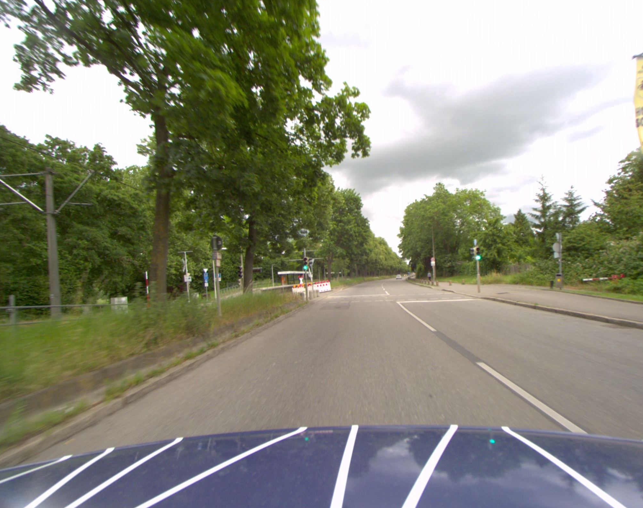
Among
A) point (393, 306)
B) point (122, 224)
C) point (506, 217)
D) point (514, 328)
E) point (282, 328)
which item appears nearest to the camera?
point (514, 328)

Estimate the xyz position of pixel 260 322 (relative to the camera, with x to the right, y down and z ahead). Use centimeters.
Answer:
(-197, 235, 1005)

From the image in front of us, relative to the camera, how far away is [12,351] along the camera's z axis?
4291 mm

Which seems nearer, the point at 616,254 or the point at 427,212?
the point at 616,254

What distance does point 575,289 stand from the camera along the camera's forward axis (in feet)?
60.4

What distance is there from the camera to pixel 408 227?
64735mm

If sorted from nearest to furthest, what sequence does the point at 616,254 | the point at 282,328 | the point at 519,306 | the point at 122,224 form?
the point at 282,328, the point at 519,306, the point at 616,254, the point at 122,224

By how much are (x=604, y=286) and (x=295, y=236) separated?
20.7 meters

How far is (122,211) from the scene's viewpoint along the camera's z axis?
3138 centimetres

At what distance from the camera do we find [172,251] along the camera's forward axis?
42.6m

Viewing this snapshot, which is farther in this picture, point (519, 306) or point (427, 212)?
point (427, 212)

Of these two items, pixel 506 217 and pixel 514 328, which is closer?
pixel 514 328

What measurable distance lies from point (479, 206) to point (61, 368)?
2013 inches

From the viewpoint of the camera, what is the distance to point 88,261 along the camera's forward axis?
87.4 feet

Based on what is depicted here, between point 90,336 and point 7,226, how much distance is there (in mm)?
18744

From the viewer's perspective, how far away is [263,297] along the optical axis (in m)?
12.2

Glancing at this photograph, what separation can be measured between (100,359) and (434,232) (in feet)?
158

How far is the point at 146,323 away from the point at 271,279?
60.6 m

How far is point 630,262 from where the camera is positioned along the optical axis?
1545cm

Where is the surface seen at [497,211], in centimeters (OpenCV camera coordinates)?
(2855, -694, 4485)

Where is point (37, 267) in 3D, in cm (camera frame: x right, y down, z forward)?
(-1874, 102, 2212)

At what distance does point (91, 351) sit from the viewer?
15.3 feet

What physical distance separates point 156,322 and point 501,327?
29.8ft
